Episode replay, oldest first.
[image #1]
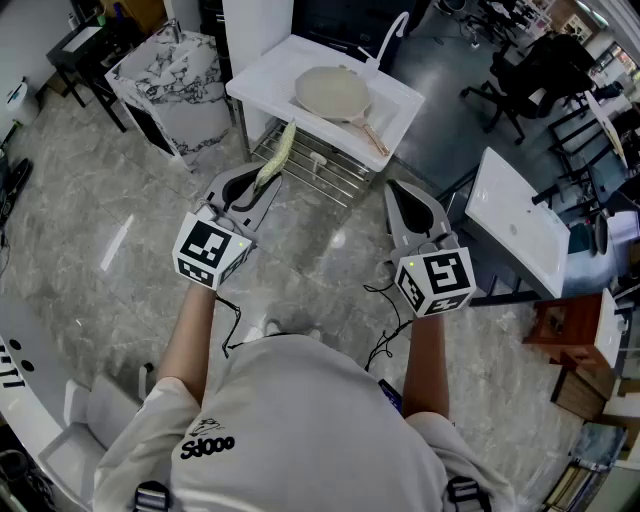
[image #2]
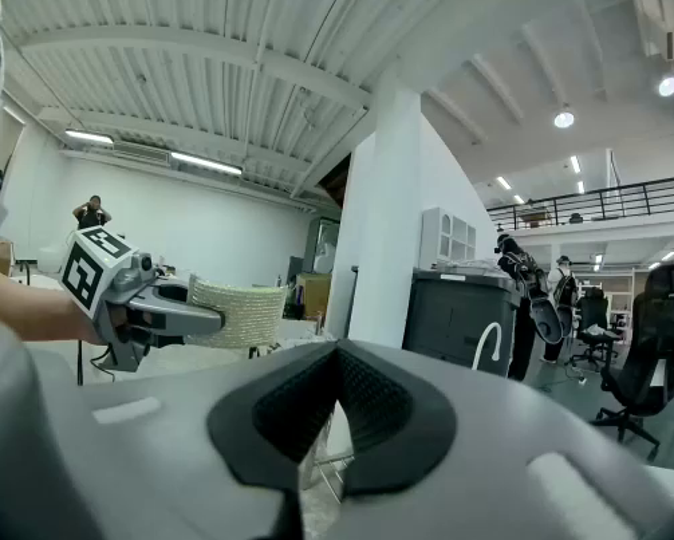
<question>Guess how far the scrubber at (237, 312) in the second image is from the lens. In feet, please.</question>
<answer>0.7 feet.</answer>
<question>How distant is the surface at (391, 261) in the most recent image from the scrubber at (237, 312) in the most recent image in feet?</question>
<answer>3.0 feet.</answer>
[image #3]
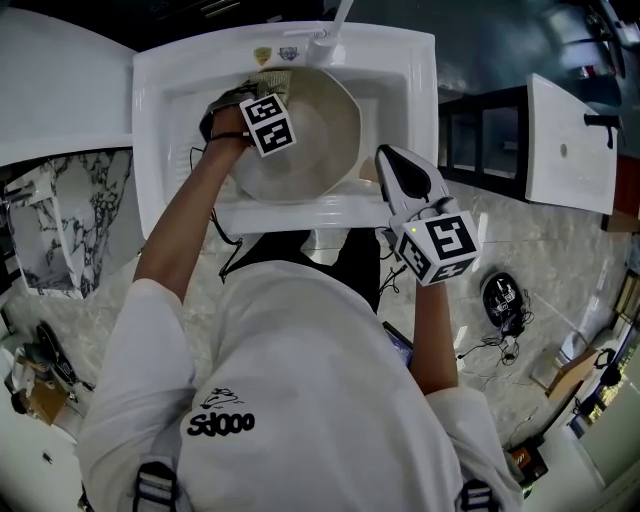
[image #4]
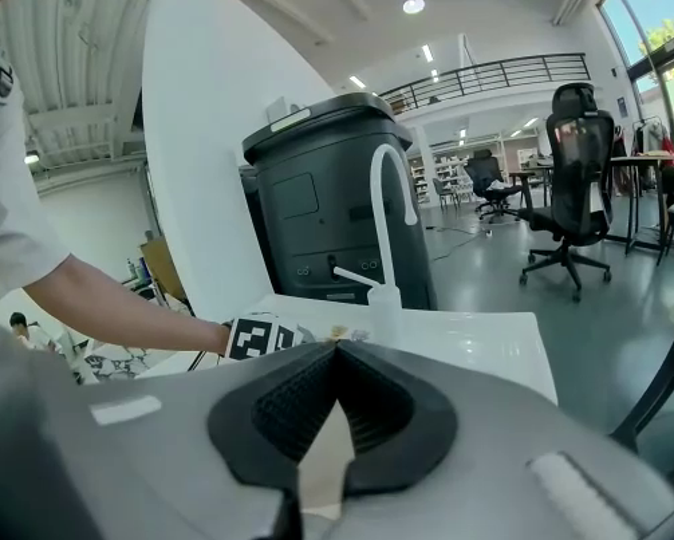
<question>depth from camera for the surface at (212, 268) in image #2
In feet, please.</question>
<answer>11.9 feet.</answer>
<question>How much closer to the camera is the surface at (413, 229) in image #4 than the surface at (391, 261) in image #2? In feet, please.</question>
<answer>1.5 feet.</answer>
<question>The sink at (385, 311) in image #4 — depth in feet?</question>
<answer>1.1 feet.</answer>
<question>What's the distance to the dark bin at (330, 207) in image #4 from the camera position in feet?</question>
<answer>1.9 feet.</answer>
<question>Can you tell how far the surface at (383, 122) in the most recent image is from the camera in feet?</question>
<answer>1.5 feet.</answer>
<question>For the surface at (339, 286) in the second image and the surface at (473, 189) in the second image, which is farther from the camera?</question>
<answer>The surface at (473, 189) in the second image.</answer>
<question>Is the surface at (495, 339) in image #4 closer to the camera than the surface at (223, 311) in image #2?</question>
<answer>No.</answer>
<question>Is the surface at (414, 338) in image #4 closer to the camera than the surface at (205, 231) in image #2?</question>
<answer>Yes.</answer>
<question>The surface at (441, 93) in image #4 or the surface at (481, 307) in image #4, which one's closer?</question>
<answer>The surface at (481, 307) in image #4.</answer>
